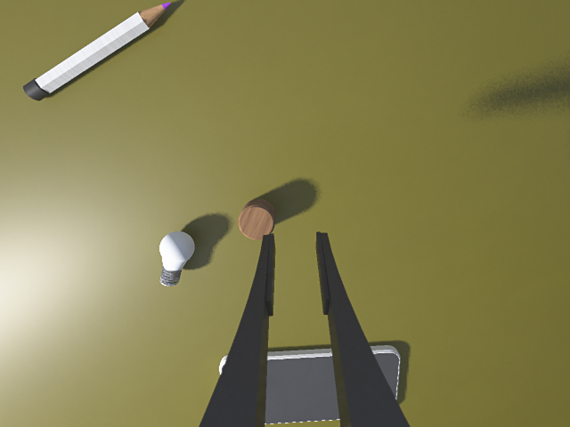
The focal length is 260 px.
[INFO] claw tip to the point at (361, 85) distance: 0.13 metres
[INFO] fingertips → the bulb: 0.11 metres
[INFO] nearer to end effector the pencil vs the cylinder: the cylinder
[INFO] end effector to the point at (177, 35) axial: 0.13 metres
[INFO] forward end effector travel left to the point at (459, 323): 0.03 metres
[INFO] the phone distance from fingertips: 0.19 metres
